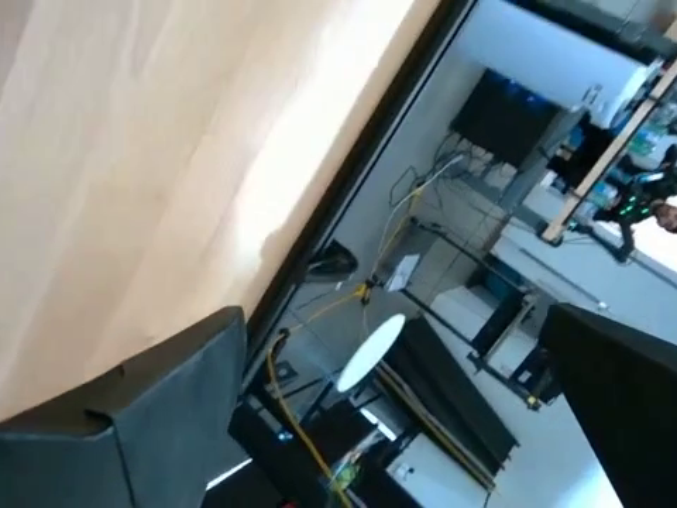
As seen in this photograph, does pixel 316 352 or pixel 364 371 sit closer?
pixel 364 371

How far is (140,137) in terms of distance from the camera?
0.731ft

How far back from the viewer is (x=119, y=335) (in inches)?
11.82

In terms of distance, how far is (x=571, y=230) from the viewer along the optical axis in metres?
3.08

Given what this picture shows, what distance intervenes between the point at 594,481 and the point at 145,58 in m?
5.21

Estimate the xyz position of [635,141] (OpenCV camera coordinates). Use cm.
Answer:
(178.7, -67.4, 269.8)

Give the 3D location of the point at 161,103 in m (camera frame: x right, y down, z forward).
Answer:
(-0.084, -0.072, 0.220)

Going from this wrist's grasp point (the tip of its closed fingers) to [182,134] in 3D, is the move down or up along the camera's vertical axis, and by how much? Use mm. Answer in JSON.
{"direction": "up", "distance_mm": 80}

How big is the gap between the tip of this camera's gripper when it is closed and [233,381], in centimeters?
3.8

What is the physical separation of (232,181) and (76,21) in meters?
0.13

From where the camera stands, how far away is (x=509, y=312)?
3.19 metres

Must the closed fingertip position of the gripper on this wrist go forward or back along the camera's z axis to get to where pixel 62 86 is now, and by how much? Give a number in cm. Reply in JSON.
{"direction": "forward", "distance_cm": 7.3}

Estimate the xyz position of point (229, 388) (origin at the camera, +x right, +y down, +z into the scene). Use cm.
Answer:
(-2.2, 2.7, 9.4)

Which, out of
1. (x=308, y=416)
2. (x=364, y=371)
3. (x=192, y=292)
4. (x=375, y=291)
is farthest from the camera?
(x=308, y=416)

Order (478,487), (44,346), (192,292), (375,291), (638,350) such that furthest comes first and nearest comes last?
(478,487), (375,291), (192,292), (44,346), (638,350)

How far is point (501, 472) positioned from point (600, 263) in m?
2.33

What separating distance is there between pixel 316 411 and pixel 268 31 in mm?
3972

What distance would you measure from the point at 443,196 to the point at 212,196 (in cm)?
337.1

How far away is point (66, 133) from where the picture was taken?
0.638 feet

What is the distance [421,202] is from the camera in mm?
3273

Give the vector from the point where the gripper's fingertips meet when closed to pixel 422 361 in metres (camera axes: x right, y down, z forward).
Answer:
(0.834, 1.073, 4.516)

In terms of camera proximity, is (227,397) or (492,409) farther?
(492,409)

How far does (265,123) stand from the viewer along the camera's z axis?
0.932 ft

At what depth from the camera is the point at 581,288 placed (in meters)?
4.17

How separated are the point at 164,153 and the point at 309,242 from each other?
178mm

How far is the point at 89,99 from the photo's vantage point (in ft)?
0.63

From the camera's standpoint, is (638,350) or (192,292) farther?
(192,292)
